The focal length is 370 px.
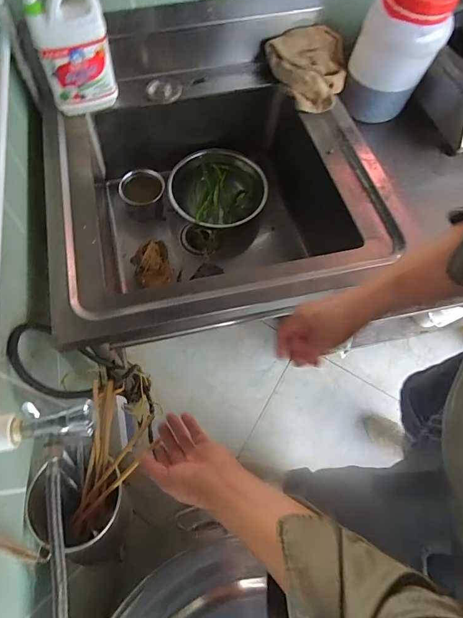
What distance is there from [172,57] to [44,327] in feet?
2.350

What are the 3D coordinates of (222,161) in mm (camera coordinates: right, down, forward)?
(-34, -425, 1041)

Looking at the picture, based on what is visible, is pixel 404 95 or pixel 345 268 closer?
pixel 345 268

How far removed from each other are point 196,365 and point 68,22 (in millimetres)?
1122

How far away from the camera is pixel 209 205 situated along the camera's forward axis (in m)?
1.024

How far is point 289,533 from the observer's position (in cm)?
36.6

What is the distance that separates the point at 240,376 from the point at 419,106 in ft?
3.299

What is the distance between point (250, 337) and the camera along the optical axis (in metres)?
1.461

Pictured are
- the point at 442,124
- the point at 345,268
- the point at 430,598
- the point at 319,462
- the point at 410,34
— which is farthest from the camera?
the point at 319,462

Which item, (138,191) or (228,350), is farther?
(228,350)

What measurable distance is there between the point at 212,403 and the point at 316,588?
1133 mm

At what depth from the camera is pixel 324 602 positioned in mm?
329

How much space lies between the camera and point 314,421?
4.680 feet

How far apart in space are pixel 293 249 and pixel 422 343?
2.195 ft

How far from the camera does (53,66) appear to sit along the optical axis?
68.6cm

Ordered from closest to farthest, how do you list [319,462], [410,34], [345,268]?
[345,268]
[410,34]
[319,462]

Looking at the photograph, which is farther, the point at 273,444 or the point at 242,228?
the point at 273,444

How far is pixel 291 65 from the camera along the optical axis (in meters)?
0.873

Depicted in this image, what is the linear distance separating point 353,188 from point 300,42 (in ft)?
1.323

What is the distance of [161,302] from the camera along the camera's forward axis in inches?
25.57

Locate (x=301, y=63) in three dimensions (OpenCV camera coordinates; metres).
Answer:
(0.160, -0.587, 0.876)

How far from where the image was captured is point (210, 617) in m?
0.469

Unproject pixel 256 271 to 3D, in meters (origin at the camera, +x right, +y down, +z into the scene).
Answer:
(0.041, -0.073, 0.694)
